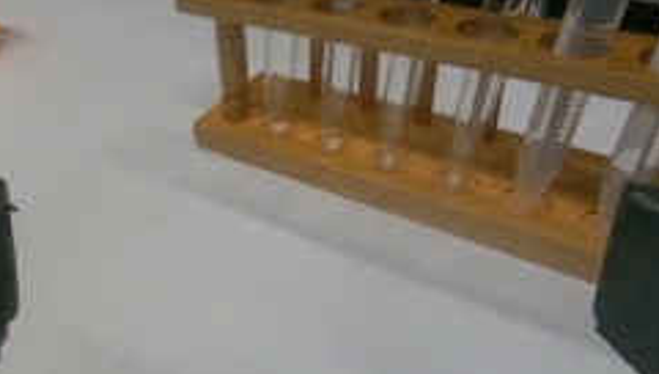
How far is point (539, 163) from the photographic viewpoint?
242mm

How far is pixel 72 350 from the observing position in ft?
0.694

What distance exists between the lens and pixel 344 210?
27.6 centimetres

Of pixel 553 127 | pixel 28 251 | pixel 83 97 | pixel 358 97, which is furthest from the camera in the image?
pixel 83 97

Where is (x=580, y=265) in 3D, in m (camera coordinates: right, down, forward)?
(0.094, 0.029, 0.242)

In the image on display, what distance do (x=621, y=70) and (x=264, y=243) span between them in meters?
0.145

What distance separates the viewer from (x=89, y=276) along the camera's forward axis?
0.240 m

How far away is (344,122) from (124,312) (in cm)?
13.5

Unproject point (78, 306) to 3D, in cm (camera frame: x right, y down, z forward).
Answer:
(-10.0, 4.8, 22.8)

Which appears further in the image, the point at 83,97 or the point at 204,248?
the point at 83,97

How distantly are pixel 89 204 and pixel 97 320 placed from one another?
75 mm

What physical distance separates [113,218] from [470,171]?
0.530 ft

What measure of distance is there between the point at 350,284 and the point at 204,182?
9.5cm

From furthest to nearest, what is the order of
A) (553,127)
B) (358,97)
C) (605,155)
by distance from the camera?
(358,97) > (605,155) > (553,127)

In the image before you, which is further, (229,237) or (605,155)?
(605,155)

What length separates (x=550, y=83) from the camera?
8.25 inches

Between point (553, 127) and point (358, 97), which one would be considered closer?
point (553, 127)

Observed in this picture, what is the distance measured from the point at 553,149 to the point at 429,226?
0.195 feet

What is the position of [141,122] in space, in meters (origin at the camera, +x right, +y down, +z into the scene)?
(-0.110, -0.038, 0.336)

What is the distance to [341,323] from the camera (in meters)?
0.225

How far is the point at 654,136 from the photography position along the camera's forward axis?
213 millimetres

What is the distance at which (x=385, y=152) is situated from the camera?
27.7cm

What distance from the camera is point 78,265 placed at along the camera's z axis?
24.6 centimetres
